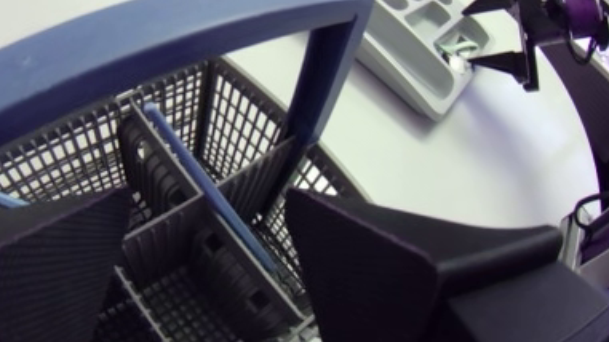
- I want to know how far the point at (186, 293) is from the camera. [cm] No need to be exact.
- 23 centimeters.
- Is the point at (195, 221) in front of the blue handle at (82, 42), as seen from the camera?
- No.
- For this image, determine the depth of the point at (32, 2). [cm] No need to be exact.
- 32 centimeters.
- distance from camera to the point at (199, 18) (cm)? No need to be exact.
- 6 centimeters.
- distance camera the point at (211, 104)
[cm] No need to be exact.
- 22 centimeters.
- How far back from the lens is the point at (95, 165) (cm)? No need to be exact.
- 19 centimeters.
